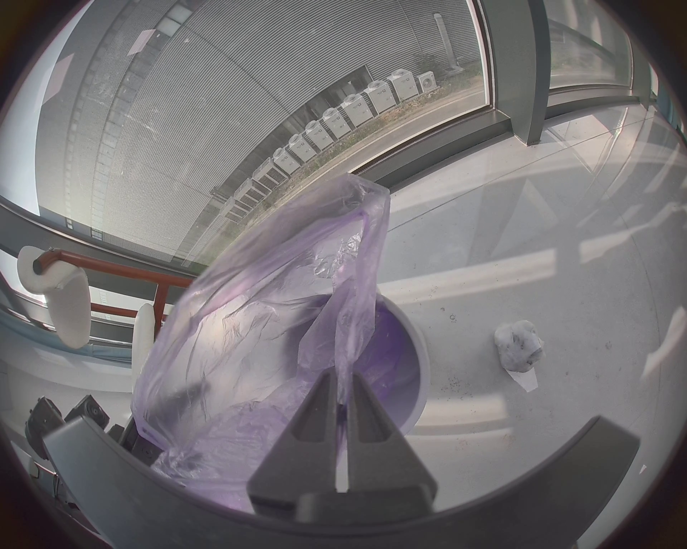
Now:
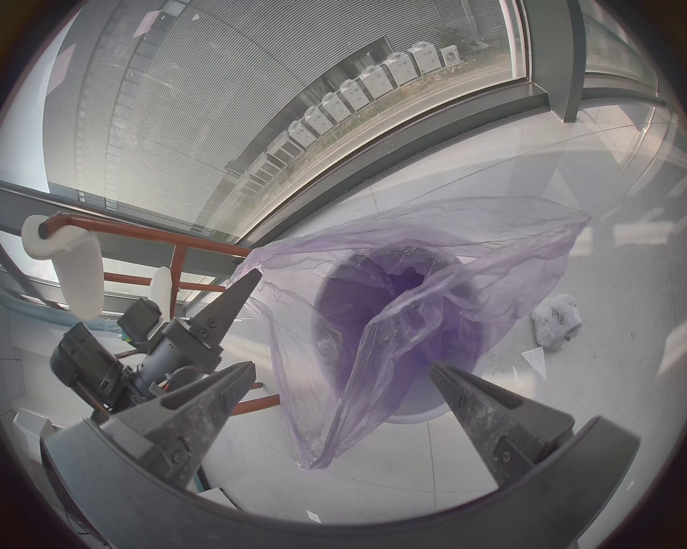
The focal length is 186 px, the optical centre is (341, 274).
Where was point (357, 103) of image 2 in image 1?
[339, 131]
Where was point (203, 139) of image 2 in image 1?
[191, 163]
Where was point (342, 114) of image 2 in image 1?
[325, 142]
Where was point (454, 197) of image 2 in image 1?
[428, 225]
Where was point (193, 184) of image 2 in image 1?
[182, 204]
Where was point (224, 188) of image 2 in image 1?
[209, 213]
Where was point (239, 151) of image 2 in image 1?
[226, 176]
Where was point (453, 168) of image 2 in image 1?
[429, 196]
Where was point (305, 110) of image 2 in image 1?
[290, 138]
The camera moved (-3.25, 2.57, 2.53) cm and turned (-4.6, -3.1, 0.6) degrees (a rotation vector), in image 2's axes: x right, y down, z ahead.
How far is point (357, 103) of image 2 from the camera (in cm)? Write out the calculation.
In image 1: (339, 131)
Lens distortion: too large to triangulate
Estimated depth ≈ 37.2 cm
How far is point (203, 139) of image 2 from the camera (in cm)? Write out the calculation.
In image 1: (191, 163)
Lens distortion: too large to triangulate
Estimated depth ≈ 35.6 cm
